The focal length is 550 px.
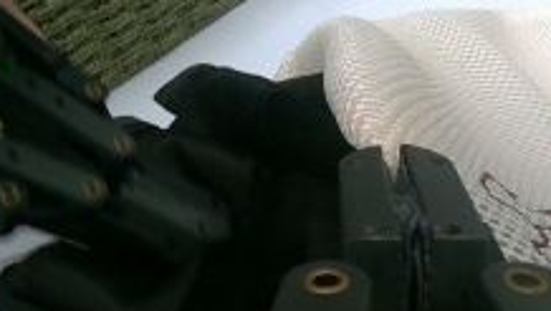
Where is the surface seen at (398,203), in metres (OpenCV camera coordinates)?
(0.021, 0.008, 0.092)

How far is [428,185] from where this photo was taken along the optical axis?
0.092 metres

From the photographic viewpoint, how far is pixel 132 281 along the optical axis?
0.188m

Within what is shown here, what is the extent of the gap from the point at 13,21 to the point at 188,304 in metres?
0.110

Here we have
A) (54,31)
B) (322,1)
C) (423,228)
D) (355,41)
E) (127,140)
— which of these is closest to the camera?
(423,228)

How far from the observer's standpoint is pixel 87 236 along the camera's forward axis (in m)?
0.188

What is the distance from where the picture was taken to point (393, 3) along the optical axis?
38.8 cm

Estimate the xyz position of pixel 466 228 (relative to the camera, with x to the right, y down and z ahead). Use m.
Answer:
(0.028, 0.011, 0.078)

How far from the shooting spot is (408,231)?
83 millimetres

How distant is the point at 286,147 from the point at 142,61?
0.218 metres

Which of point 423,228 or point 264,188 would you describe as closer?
point 423,228

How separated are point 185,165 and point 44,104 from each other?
1.95 inches

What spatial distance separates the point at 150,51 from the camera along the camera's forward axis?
378 millimetres

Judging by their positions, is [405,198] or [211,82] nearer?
[405,198]

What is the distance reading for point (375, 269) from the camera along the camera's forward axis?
7.8cm

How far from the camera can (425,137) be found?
155 millimetres

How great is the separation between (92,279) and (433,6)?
0.298 metres

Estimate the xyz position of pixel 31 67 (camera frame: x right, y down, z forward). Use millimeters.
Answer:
(-80, -29, 194)

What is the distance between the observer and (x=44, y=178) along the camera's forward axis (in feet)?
0.568

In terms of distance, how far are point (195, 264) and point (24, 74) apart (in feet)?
0.270

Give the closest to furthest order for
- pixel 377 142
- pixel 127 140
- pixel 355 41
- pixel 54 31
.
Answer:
pixel 377 142, pixel 355 41, pixel 127 140, pixel 54 31

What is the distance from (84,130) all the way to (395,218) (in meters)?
0.131

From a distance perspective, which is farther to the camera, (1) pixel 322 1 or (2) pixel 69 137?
(1) pixel 322 1
